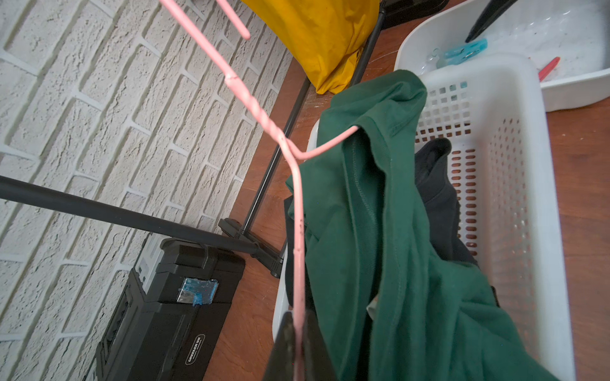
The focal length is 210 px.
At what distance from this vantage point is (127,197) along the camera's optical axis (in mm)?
510

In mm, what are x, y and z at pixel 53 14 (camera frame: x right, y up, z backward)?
(-448, 312, -389)

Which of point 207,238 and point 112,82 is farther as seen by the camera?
point 112,82

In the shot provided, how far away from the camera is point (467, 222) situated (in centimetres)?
27.6

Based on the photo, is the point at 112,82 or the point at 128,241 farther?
the point at 128,241

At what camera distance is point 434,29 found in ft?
1.116

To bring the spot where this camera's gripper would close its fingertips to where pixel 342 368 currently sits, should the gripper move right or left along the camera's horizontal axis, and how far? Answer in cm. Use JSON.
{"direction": "right", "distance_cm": 2.6}

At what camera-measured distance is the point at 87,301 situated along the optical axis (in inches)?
19.46

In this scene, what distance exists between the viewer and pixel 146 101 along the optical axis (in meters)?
0.502

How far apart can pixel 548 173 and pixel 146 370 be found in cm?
62.3

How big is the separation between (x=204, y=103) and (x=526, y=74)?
0.627 meters

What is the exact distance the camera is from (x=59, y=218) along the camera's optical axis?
0.440 meters

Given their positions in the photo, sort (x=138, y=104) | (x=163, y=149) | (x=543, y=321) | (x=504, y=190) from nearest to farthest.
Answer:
1. (x=543, y=321)
2. (x=504, y=190)
3. (x=138, y=104)
4. (x=163, y=149)

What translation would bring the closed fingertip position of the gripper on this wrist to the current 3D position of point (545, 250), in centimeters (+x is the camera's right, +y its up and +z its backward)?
(17.8, 1.4, -6.0)

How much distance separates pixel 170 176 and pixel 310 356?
0.610 m

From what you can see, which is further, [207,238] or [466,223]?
[207,238]

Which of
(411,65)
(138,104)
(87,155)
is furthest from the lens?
(138,104)

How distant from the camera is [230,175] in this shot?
0.671 m

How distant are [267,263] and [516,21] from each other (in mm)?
537

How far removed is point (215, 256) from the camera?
1.497 ft

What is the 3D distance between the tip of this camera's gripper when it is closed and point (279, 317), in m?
0.231

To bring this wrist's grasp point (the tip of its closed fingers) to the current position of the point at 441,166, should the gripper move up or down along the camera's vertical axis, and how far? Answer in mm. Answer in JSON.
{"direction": "up", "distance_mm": 83}

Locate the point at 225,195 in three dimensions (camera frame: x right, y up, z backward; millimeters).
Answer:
(-234, 4, -671)

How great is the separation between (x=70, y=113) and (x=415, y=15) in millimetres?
715

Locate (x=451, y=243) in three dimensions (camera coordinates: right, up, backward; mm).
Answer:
(163, -48, -230)

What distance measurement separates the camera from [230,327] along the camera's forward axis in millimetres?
504

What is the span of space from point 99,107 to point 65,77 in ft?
0.203
